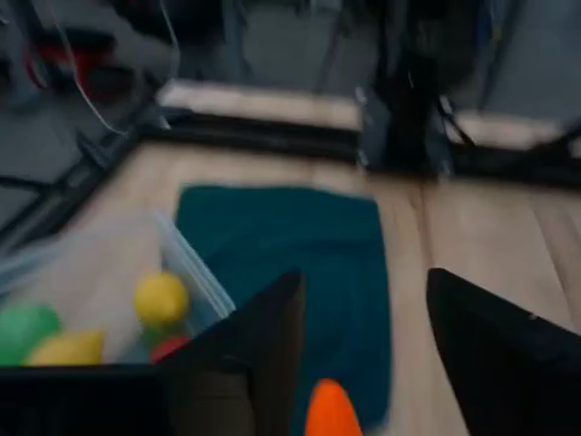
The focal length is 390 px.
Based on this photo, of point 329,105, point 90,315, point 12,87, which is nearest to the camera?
point 90,315

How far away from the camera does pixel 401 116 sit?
1.535 ft

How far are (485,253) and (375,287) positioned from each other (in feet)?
0.471

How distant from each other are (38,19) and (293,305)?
3.413 m

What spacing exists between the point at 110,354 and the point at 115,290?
6.9 cm

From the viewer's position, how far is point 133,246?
0.420m

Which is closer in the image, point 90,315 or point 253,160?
point 90,315

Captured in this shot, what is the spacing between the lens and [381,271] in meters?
0.394

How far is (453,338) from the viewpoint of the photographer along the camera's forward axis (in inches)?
3.34

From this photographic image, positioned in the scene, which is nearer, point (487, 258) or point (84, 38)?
point (487, 258)

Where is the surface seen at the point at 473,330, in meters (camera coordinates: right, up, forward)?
(0.037, -0.022, 0.074)

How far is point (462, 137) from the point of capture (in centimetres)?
54.3

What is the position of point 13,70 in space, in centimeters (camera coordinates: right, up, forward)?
(-205.7, 110.3, 315.9)

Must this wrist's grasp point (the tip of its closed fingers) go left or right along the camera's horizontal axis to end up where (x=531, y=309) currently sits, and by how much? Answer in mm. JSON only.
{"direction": "right", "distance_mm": 218}

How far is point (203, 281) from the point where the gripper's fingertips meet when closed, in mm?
217

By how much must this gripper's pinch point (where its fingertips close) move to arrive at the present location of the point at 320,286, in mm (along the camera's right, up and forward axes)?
(8, -47, 275)

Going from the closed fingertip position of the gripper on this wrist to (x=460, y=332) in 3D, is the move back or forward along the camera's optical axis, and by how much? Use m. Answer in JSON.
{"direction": "back", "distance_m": 0.027}

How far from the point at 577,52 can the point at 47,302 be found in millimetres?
4415

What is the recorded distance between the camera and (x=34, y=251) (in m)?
0.339

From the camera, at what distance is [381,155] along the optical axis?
512mm

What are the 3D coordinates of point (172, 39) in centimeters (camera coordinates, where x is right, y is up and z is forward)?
(-76.2, 117.0, 265.9)

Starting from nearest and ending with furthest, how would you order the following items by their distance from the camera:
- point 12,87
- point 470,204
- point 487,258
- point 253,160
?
1. point 487,258
2. point 470,204
3. point 253,160
4. point 12,87

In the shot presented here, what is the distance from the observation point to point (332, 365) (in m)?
0.317

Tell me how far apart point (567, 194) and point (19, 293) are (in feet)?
2.079

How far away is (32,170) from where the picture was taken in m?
2.200

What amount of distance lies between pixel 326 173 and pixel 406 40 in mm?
195

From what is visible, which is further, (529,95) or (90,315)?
(529,95)
